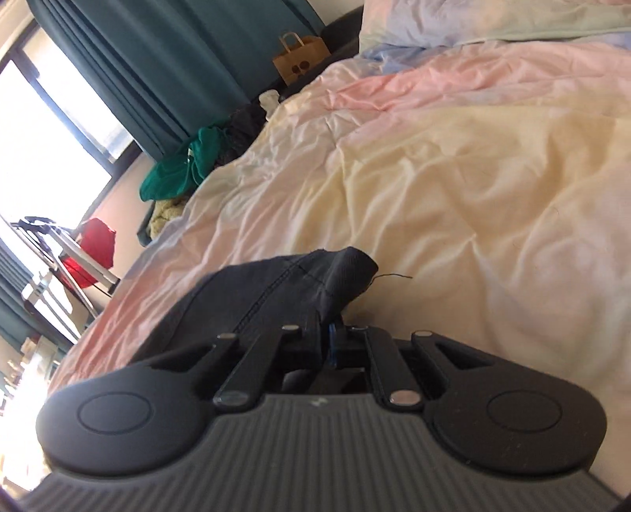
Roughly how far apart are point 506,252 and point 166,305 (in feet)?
1.43

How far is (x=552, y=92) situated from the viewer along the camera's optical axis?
0.20 m

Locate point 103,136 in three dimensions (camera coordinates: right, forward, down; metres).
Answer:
(-1.349, 1.354, -0.665)

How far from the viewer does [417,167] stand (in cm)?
25.6

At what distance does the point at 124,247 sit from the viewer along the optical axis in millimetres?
1560

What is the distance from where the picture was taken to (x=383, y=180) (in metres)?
0.29

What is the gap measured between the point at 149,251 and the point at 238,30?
4.820 ft

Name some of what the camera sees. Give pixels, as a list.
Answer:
- garment (300, 280)

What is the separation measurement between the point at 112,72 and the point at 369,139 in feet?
5.22

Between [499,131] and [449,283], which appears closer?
[449,283]

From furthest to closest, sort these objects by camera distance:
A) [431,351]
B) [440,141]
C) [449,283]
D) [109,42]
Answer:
[109,42] → [440,141] → [449,283] → [431,351]

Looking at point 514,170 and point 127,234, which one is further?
point 127,234

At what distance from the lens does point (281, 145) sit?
1.694 feet

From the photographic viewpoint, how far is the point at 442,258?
0.620 feet

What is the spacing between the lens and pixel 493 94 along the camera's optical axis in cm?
26.6

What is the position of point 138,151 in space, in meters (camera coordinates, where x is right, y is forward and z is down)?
(-1.098, 1.455, -0.556)

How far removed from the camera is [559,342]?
0.358ft

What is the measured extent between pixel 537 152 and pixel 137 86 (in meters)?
1.71
